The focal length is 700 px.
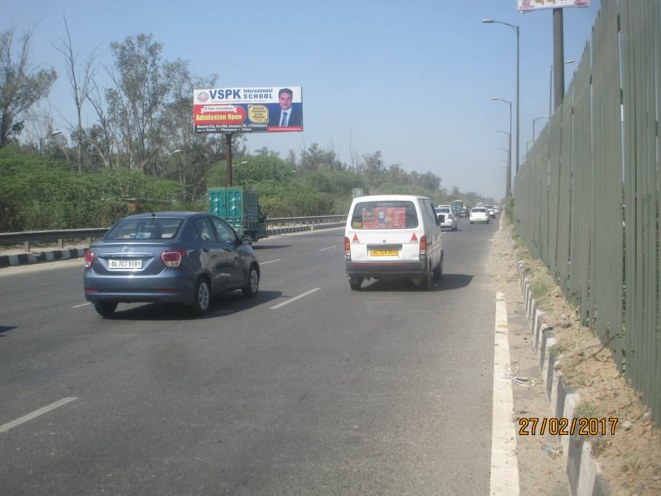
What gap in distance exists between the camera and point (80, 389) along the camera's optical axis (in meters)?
6.55

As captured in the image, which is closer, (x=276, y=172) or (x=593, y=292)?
(x=593, y=292)

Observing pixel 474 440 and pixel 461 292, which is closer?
pixel 474 440

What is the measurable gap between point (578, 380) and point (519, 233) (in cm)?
2126

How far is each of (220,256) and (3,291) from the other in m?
5.83

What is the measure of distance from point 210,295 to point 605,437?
7.99 metres

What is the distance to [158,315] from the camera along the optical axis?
36.4 feet

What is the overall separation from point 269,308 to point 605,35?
7047 mm

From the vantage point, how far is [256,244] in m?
31.9

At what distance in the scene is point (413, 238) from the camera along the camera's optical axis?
13297mm

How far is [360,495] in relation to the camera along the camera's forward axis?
4152 millimetres

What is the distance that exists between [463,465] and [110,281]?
23.1ft

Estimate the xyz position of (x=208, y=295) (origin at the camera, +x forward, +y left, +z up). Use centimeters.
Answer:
(1109, 192, -75)

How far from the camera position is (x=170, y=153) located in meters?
72.6

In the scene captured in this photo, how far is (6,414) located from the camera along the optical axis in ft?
18.9

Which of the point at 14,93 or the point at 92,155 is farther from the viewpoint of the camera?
the point at 92,155

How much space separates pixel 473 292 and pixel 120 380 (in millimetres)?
8362

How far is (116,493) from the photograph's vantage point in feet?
13.7

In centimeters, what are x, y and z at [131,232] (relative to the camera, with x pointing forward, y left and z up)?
(1084, 306, 24)

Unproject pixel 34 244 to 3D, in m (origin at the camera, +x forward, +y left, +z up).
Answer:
(27.05, 11.39, 0.12)

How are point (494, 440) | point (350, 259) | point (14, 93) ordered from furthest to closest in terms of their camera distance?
point (14, 93) > point (350, 259) > point (494, 440)

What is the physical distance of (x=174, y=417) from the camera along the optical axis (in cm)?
567

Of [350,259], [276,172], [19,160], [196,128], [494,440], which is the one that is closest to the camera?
[494,440]
